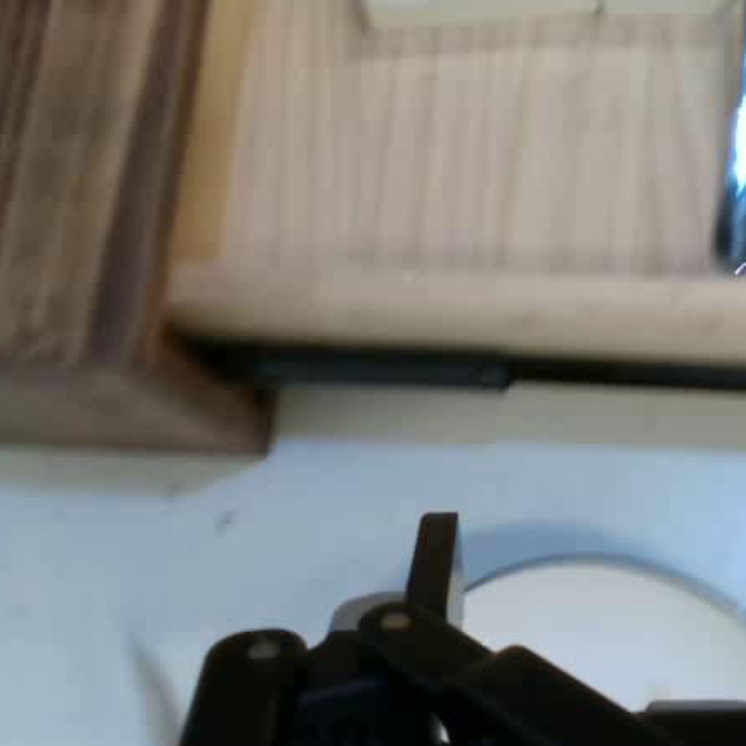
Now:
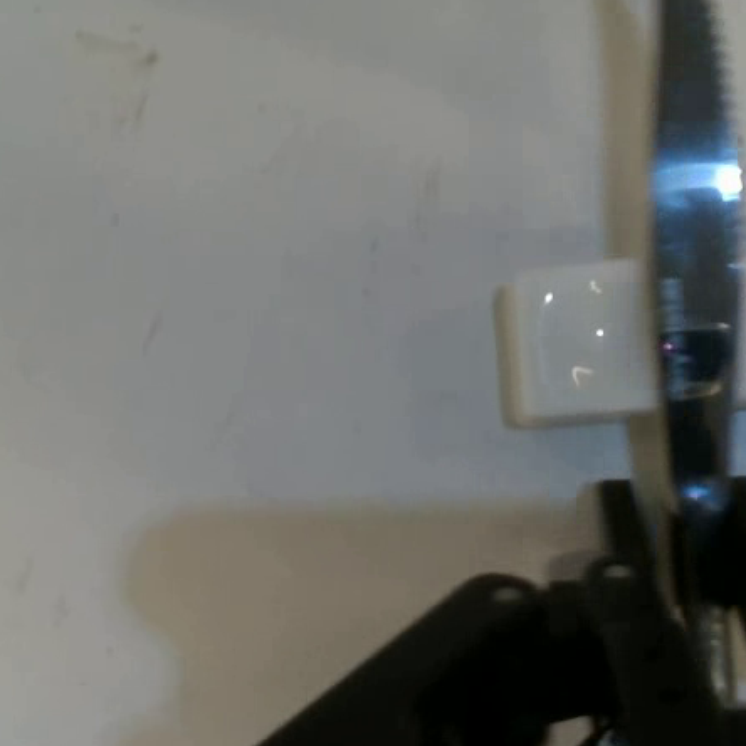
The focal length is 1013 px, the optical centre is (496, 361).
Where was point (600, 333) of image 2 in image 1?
out of view
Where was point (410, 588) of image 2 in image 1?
out of view
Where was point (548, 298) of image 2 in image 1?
out of view
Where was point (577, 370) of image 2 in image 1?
out of view
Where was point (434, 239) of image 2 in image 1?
out of view
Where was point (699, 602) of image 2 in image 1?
out of view
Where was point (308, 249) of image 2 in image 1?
out of view
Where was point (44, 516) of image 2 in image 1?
out of view
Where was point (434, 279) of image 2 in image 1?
out of view
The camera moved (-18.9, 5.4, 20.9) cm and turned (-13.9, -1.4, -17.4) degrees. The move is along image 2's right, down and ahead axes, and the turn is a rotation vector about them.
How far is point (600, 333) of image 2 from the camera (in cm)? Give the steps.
In image 1: out of view, so can't triangulate
Depth: about 19.9 cm
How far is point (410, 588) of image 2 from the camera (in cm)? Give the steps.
In image 1: out of view, so can't triangulate
Depth: about 21.0 cm
